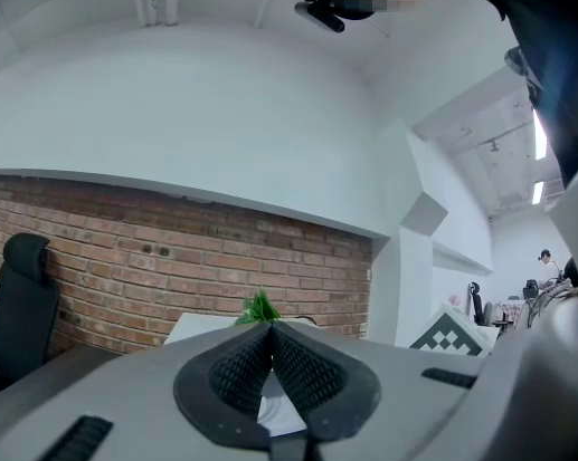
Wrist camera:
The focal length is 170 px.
I'm checking: the surface at (371, 97) further than 2 m from the camera?

no

Which of the surface at (132, 288) and the surface at (401, 227) is at the front, depth-wise?

the surface at (132, 288)

the depth at the surface at (248, 249)? A rough figure will do.

0.67 m

Looking at this photo, what's the depth of the surface at (305, 99)? A rough figure will do.

0.84 m

depth from camera for the surface at (268, 103)
A rough figure will do.

0.72 m

At what distance from the camera does the surface at (231, 224) appear? A rough figure will do.

0.66 m

Next, the distance between the surface at (132, 288) and the surface at (231, 224). A rough figure will do.

0.47 m

Quick check: how far is the surface at (371, 97) from the surface at (305, 99)? A rough figure will do.

0.83 m

